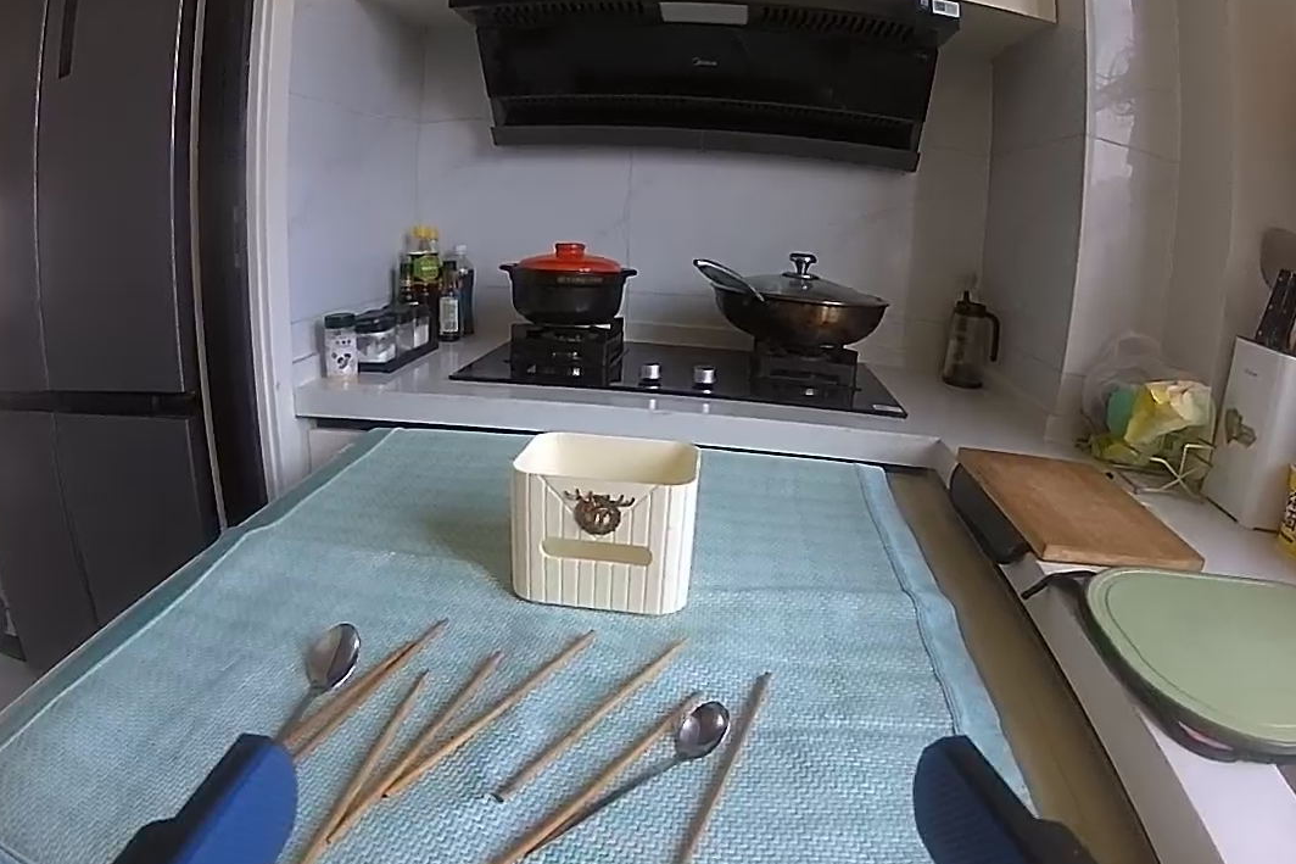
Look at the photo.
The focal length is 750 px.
Someone sees this photo reflected in a mirror. Which half, left or right, should they look at to find the part of the wooden cutting board at (1071, 512)? -> Left
If only the left half of the picture were kept, would the part of the wooden cutting board at (1071, 512) be cropped out? -> Yes
